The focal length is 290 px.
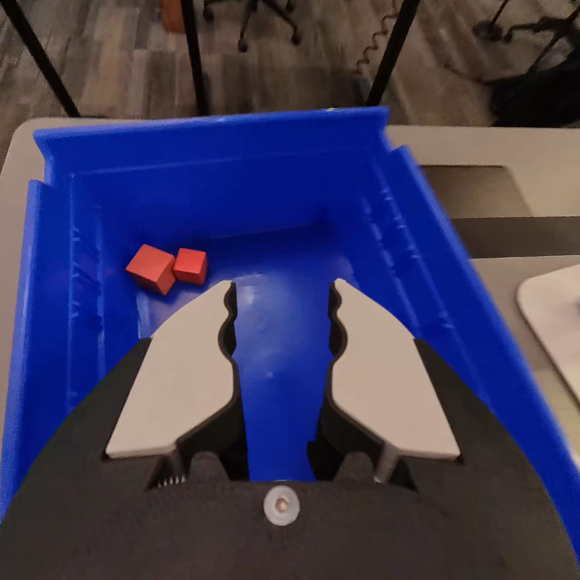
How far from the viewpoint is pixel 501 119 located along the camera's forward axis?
181.4 cm

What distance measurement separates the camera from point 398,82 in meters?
2.120

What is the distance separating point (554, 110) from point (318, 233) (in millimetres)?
2103

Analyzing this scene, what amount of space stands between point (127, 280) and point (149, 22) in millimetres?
2697

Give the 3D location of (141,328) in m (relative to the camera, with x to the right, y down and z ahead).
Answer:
(-0.116, 0.031, 0.219)

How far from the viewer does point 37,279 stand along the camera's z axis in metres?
0.128

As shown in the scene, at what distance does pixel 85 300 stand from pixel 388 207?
0.199 meters

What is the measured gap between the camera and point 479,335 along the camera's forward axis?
0.150 meters

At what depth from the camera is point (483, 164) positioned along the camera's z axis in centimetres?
35.0

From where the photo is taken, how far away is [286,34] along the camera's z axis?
86.13 inches

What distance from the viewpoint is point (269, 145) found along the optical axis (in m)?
0.198

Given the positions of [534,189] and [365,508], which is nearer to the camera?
[365,508]

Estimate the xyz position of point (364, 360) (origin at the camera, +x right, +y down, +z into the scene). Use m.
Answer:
(0.021, 0.021, 0.082)

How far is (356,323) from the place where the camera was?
0.098 metres

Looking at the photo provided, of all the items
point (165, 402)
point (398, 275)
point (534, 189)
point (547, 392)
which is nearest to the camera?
point (165, 402)

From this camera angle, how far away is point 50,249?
0.143 m

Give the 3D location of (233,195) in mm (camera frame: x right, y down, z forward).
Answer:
(-44, -72, 227)

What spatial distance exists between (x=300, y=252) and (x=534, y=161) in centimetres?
31.9

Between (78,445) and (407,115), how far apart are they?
2.380 meters

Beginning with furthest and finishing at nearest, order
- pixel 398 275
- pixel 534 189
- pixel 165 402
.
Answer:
pixel 534 189 > pixel 398 275 > pixel 165 402

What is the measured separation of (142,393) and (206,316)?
35 mm

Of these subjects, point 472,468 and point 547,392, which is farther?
point 547,392

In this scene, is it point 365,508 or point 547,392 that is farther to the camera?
point 547,392
